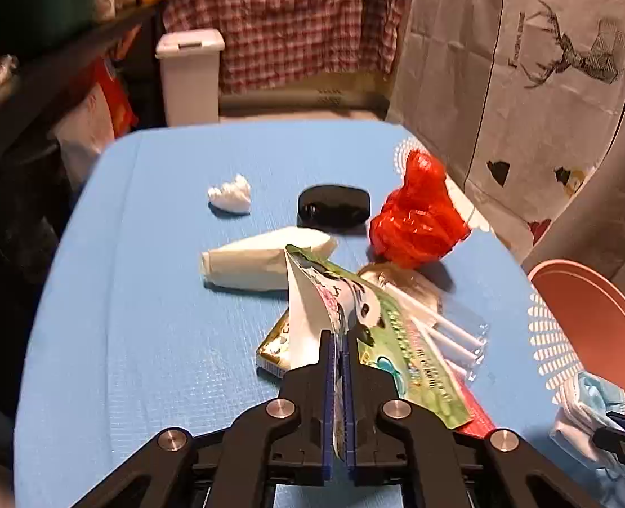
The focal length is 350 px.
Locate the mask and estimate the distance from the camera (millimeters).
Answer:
[592,400], 146 millimeters

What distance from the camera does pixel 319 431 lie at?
74 mm

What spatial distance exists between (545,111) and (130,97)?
115.9cm

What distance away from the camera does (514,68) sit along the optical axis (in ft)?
1.721

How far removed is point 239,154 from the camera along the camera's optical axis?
41.6 cm

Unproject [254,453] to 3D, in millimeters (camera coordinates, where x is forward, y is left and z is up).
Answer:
(63, 13, -41)

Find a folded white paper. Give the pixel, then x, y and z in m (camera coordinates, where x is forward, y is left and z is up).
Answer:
(266, 258), at (0.250, 0.034, -0.003)

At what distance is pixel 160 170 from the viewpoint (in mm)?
377

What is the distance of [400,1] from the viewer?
36.58 inches

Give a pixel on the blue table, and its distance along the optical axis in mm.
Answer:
[142, 337], 230 mm

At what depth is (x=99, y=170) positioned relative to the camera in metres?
0.371

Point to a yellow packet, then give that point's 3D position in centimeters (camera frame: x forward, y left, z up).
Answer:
(277, 343), at (21.3, 2.2, -5.6)

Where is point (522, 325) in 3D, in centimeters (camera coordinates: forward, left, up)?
(26.8, -18.9, -6.5)

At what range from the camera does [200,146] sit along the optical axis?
0.422 metres

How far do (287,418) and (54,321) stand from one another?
0.256 meters

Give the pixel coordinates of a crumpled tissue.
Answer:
(230, 194)

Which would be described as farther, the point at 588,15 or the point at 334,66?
the point at 334,66

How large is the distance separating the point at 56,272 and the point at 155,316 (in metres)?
0.121

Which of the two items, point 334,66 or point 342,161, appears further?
point 334,66

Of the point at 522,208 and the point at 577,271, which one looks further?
the point at 522,208

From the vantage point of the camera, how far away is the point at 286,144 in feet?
1.458

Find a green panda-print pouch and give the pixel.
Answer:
(395, 337)

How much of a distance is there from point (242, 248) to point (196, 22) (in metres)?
1.022
